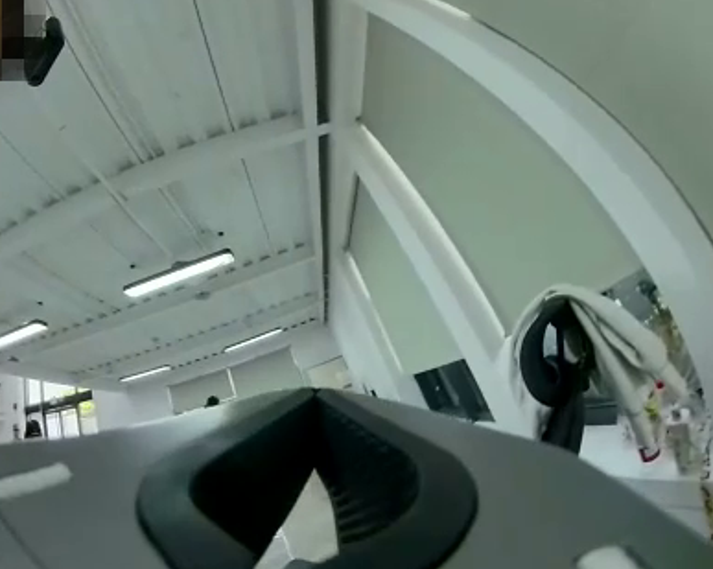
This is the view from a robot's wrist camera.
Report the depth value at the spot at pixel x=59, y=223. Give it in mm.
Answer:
1349
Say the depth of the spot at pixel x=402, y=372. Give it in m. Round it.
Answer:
2.88
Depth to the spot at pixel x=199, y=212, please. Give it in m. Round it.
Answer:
2.27
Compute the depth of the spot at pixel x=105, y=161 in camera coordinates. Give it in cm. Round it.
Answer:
137
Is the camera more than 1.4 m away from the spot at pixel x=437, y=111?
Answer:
nope
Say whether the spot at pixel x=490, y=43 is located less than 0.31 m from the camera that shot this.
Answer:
nope
